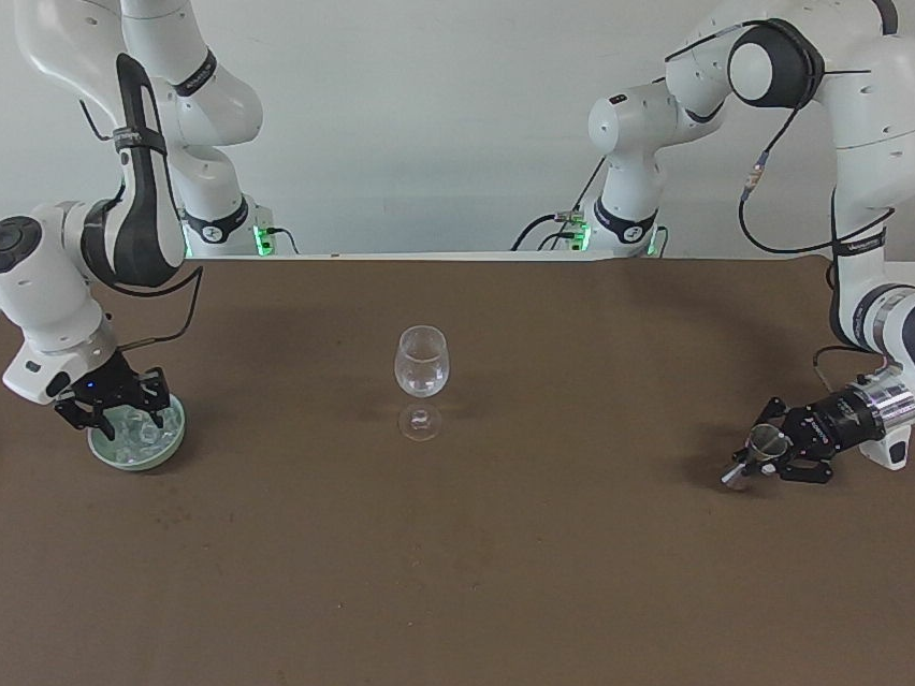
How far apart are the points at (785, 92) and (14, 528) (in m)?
1.164
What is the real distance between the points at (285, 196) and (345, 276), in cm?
76.7
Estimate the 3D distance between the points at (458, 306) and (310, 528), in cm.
48.2
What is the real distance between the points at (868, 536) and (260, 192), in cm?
161.3
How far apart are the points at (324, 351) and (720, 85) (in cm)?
73.2
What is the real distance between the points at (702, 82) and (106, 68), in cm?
81.3
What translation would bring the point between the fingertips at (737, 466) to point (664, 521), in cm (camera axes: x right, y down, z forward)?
-9.5, 8.1, 2.2
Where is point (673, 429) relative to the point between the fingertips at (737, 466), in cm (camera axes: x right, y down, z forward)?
-4.7, -4.4, 11.0
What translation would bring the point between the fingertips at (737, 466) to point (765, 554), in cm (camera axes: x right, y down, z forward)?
3.7, 12.2, -0.5
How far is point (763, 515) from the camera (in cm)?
95.1
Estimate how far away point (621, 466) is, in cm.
99.7
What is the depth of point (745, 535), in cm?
93.3
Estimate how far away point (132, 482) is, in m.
0.964
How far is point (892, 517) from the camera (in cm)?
96.0
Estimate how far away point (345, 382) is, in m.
1.079
